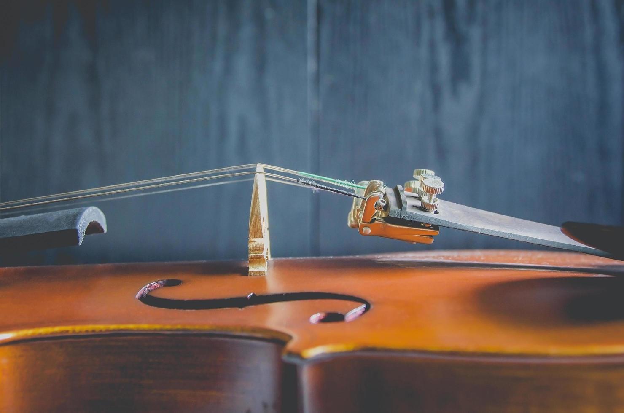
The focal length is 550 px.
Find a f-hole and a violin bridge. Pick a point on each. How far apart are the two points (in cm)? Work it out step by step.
F-hole: at (251, 301), depth ~ 15.2 cm
Violin bridge: at (259, 226), depth ~ 17.5 cm
Gap in the image plane ~ 2.0 cm
Depth gap = 17.5 - 15.2 = 2.3 cm
Straight-line distance = sqrt(gap in the image plane**2 + depth gap**2) = sqrt(2.0**2 + 2.3**2) = 3.0 cm
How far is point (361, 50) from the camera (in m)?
0.217
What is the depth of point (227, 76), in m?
0.215
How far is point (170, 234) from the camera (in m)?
0.220
